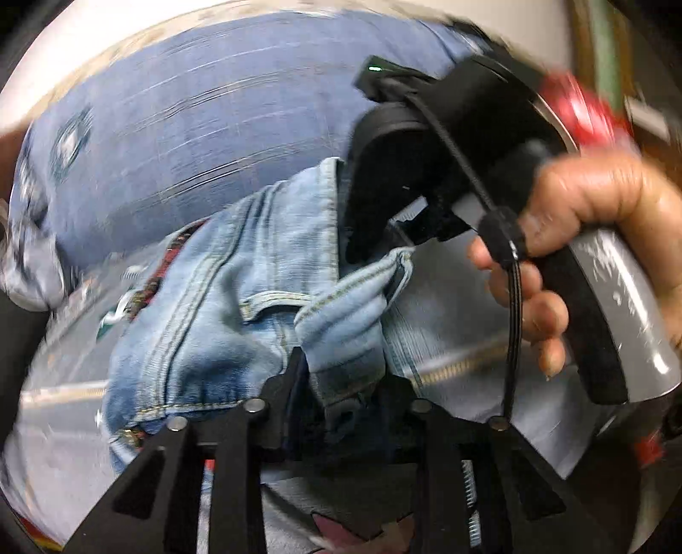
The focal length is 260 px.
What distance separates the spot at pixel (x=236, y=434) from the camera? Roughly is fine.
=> 0.06 m
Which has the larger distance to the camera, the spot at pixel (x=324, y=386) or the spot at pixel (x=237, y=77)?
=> the spot at pixel (x=237, y=77)
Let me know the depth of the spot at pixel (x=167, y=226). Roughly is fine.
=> 0.39 m
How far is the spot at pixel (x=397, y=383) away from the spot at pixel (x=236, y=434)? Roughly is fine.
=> 0.06 m
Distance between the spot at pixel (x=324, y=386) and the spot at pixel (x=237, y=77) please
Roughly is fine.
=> 0.50 m
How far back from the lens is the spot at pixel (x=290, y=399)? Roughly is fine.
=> 0.08 m
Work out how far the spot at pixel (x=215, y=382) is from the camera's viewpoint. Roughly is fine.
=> 0.11 m
